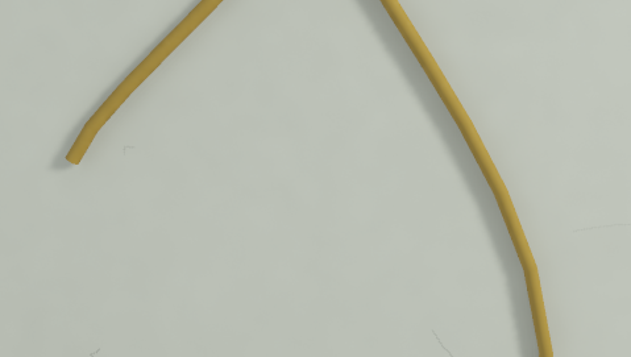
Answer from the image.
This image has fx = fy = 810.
Please tell me the depth of the spot at x=5, y=157 as seen from the camera.
Options: 58.1cm | 252.3cm | 27.9cm | 121.0cm
Answer: 27.9cm
Estimate the distance from the camera to the spot at x=185, y=215.
Options: 27.9cm | 15.2cm | 51.1cm | 8.3cm
Answer: 27.9cm
So how far away from us is the spot at x=420, y=42 in this picture?
Options: 25.4cm | 18.2cm | 13.0cm
Answer: 25.4cm
Tell me how far into the scene the spot at x=546, y=24 sits, measured from the camera.
Options: 70.2cm | 42.2cm | 25.4cm
Answer: 25.4cm
